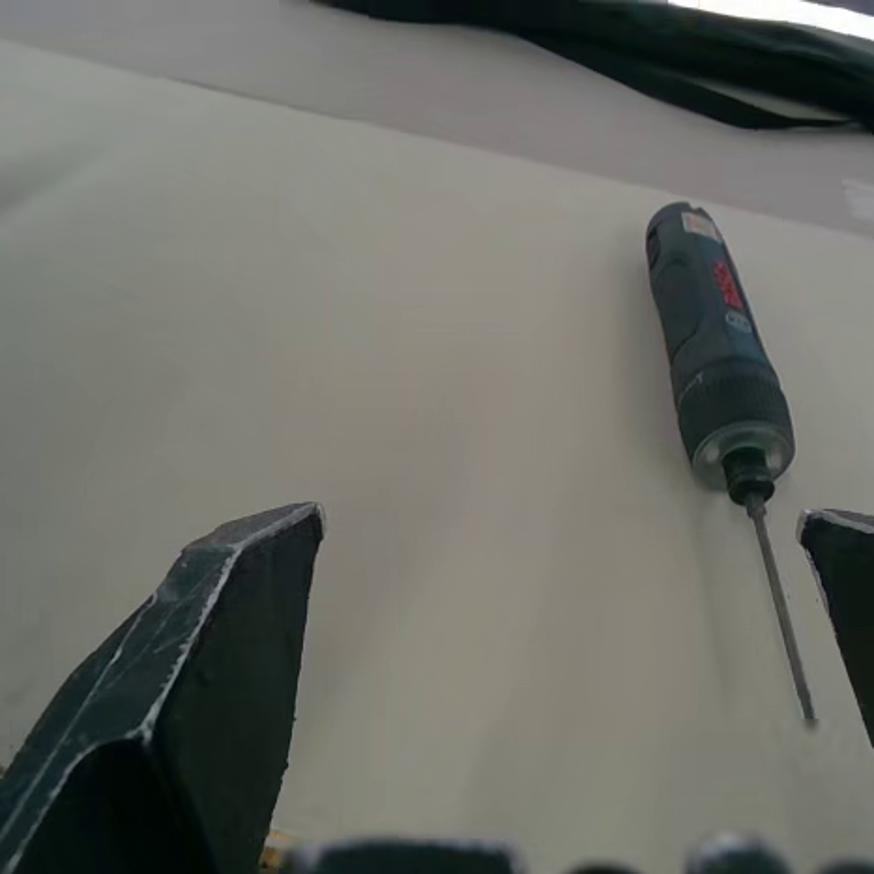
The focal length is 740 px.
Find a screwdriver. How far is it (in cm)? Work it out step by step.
Location: (715, 347)
Opposite edges: (696, 473), (794, 448)
Size in pixels = √((794 − 696)² + (473 − 448)²) = 101 px
True size ≈ 3.4 cm
Distance = focal length × true size / size in pixels = 740 × 3.4 / 101 = 24.9 cm
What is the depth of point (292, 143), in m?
0.419
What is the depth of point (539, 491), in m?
0.260
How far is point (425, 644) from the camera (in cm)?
21.2
